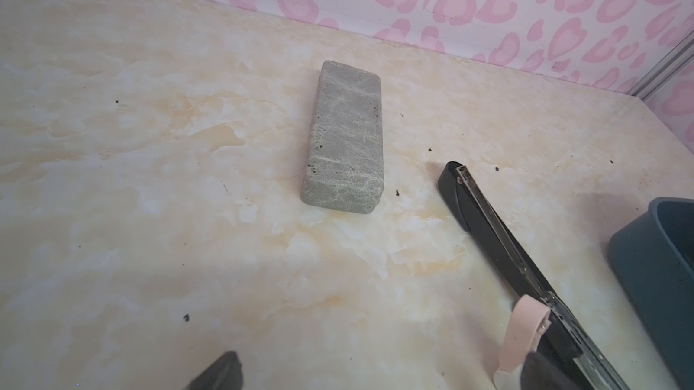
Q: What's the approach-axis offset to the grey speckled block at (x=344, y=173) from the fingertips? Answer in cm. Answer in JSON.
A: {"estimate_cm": 16}
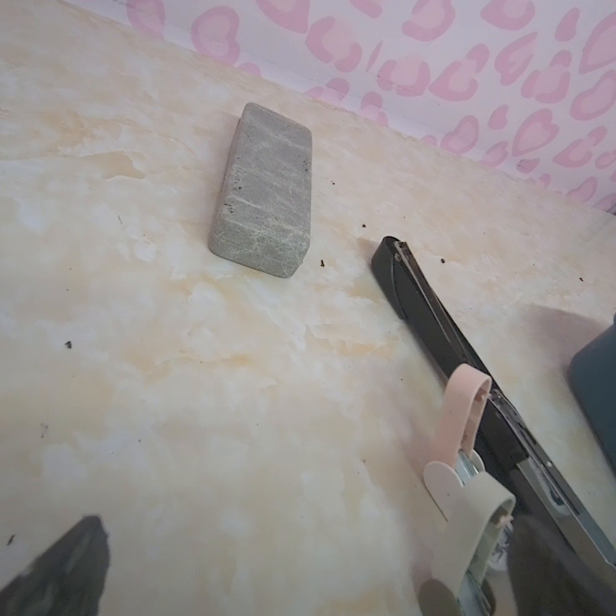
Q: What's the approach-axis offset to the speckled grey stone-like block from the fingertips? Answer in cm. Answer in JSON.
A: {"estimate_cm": 22}
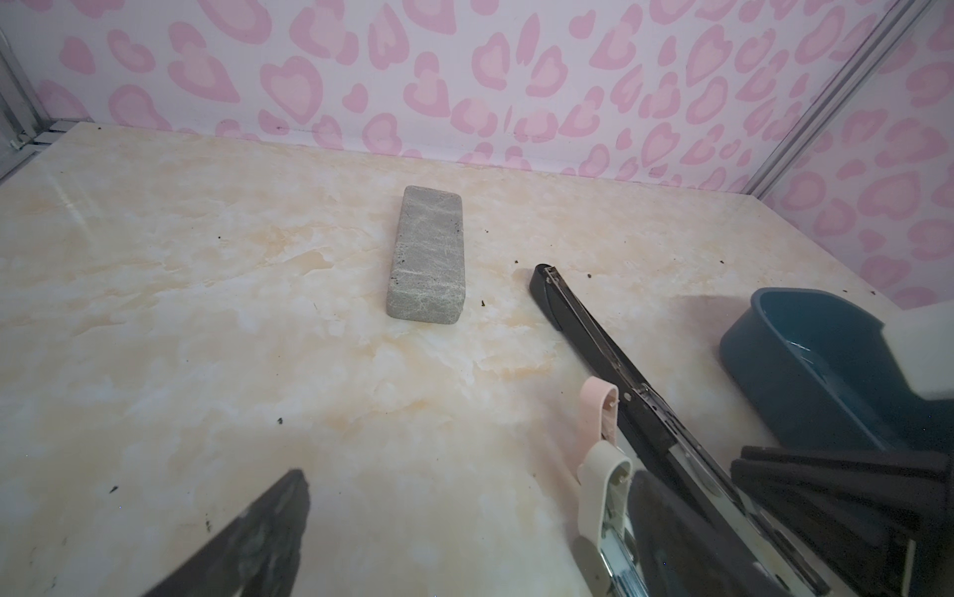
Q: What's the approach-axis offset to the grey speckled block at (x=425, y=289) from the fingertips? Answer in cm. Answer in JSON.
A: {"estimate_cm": 19}
